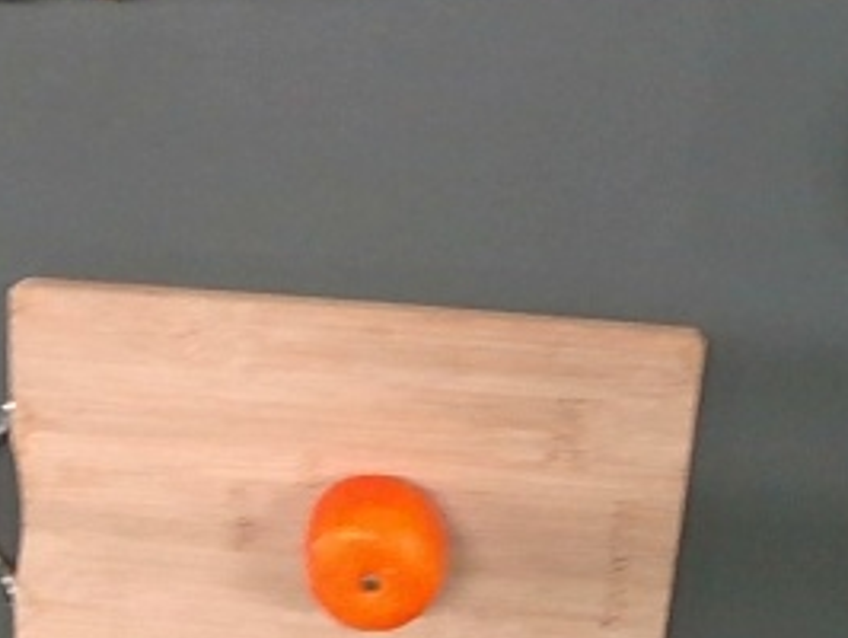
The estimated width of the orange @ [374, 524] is 64 mm.
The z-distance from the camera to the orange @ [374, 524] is 561 mm.
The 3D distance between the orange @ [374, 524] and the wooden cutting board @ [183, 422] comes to 113 mm.
